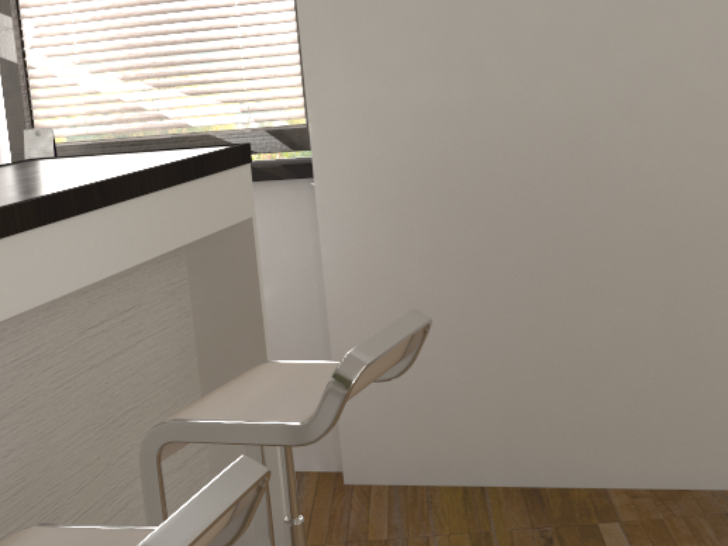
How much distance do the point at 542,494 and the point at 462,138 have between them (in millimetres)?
1077

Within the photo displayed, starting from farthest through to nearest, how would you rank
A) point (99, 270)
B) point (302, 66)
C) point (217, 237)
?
point (302, 66) → point (217, 237) → point (99, 270)

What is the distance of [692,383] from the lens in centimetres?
359

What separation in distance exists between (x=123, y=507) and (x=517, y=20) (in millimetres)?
1712

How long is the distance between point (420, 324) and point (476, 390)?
4.97 feet

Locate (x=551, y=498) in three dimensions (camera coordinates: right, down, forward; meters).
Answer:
(0.55, 0.66, 3.69)

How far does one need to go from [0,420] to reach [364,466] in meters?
1.62

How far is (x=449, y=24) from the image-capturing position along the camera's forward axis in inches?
141

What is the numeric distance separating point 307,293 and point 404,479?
657 millimetres

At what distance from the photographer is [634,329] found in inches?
142

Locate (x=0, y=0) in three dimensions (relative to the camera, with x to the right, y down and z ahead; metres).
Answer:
(-1.26, -0.94, 4.28)

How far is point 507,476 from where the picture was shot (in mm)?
3810

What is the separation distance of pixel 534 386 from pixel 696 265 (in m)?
0.60

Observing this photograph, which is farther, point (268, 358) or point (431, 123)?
point (431, 123)

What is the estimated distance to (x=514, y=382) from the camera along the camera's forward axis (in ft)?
12.3

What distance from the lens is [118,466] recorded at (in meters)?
2.99

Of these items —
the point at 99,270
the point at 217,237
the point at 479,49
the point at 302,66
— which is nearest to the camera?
the point at 99,270

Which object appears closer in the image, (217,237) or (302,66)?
(217,237)

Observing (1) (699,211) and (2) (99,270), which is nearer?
(2) (99,270)

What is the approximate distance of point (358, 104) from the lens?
3712mm

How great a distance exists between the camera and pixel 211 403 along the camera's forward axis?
2.28 meters

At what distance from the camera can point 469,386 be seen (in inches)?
149

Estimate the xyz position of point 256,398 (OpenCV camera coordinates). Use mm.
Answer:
(-194, 228, 2277)
